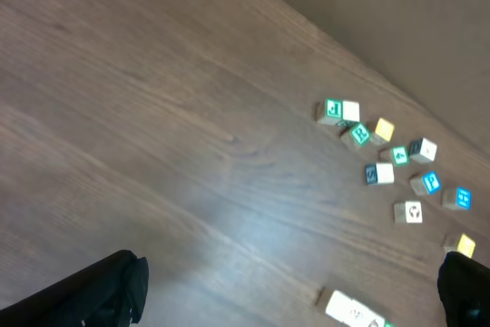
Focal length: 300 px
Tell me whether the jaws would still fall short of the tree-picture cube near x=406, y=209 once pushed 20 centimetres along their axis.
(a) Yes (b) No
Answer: a
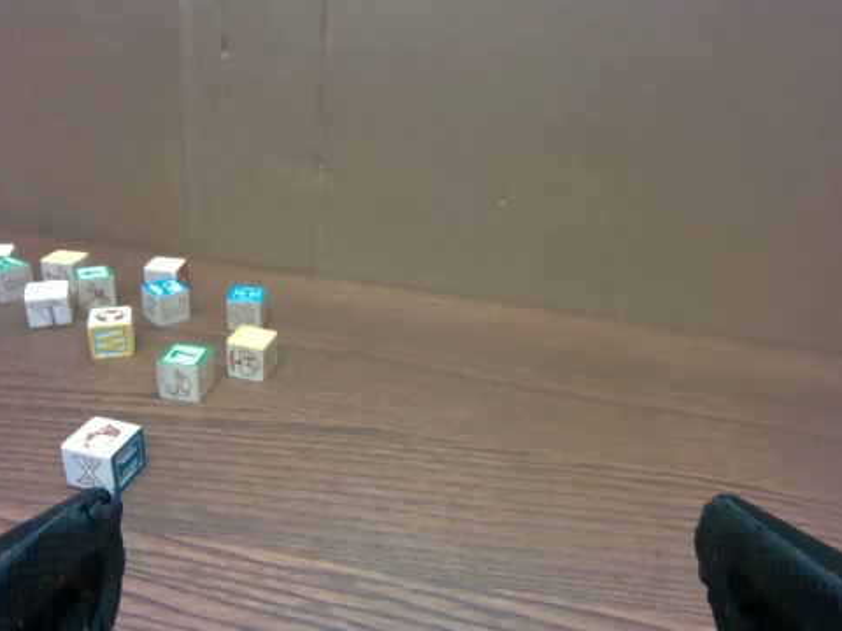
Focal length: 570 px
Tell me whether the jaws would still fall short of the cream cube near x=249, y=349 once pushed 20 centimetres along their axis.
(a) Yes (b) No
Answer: a
